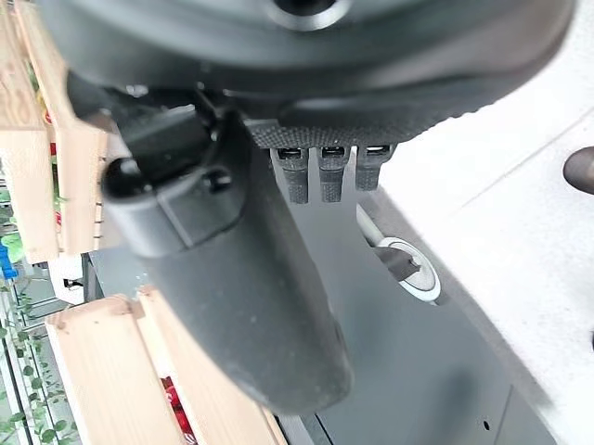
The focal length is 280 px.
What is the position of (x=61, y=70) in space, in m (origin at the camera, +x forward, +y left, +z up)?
(0.536, 0.454, 0.309)

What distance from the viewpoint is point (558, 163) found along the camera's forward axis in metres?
0.417

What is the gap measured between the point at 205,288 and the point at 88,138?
1.853ft

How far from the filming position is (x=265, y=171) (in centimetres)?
7.3

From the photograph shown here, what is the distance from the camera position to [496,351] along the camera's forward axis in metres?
0.502

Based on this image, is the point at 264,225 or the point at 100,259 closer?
the point at 264,225

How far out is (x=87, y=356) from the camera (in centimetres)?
25.5

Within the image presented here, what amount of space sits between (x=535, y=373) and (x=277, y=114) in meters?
0.641

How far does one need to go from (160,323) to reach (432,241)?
1.568ft

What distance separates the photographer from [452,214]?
50.8cm

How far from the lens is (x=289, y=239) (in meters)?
0.079

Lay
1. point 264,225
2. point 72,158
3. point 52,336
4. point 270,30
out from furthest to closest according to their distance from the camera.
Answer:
point 72,158 → point 52,336 → point 264,225 → point 270,30

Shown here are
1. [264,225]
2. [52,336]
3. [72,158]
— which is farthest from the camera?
[72,158]

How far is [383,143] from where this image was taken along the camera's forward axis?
0.080 metres

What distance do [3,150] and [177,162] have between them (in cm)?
55.4

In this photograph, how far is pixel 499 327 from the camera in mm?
493

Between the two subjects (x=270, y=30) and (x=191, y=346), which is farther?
(x=191, y=346)

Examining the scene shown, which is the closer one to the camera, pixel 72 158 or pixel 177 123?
pixel 177 123

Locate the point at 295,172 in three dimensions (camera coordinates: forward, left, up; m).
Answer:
(0.147, 0.000, 0.031)

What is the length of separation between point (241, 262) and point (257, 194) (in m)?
0.017

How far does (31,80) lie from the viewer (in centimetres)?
49.0

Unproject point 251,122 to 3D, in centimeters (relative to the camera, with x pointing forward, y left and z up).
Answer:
(7.0, 1.1, 2.7)

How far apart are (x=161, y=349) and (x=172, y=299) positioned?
0.844 feet
